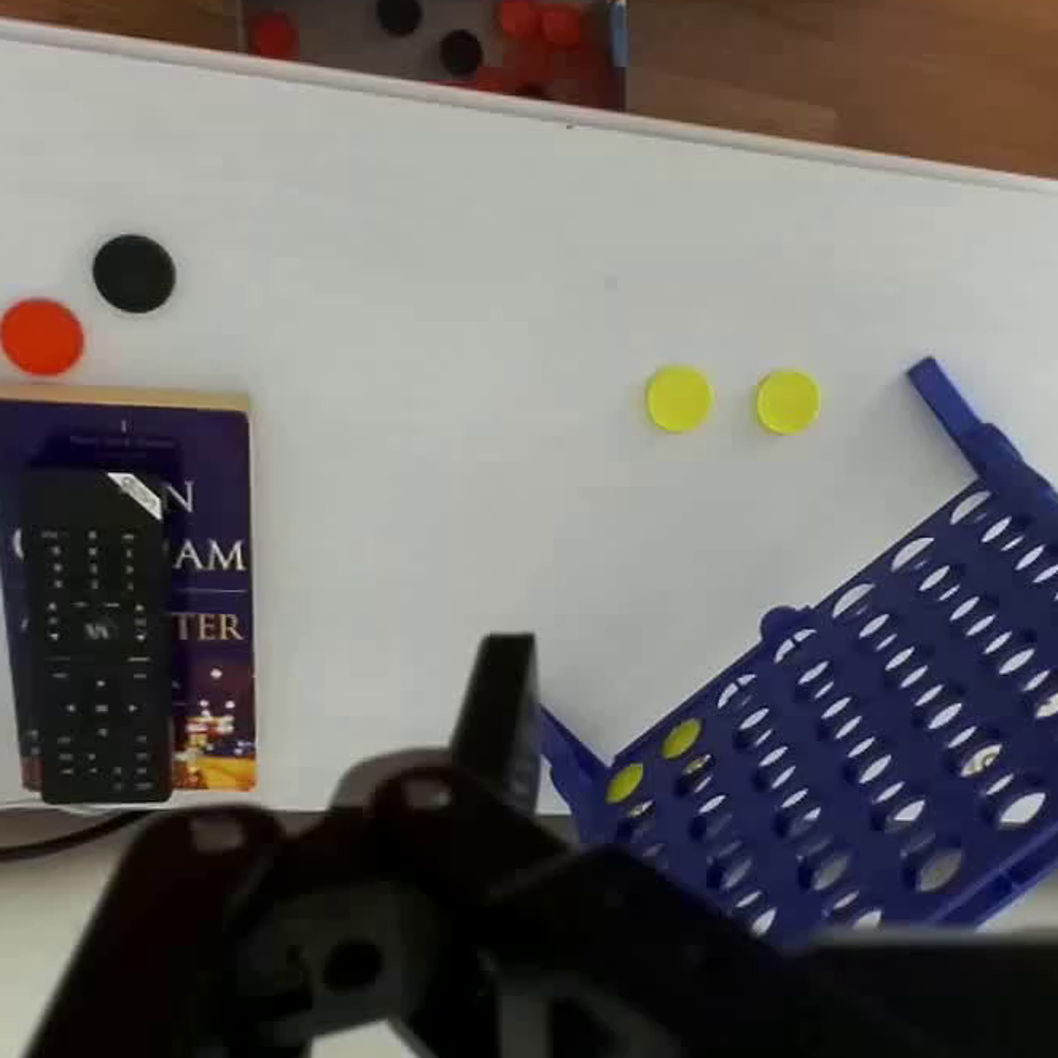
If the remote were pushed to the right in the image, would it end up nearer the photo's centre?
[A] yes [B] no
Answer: A
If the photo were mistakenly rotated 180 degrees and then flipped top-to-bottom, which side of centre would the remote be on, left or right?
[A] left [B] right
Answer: B
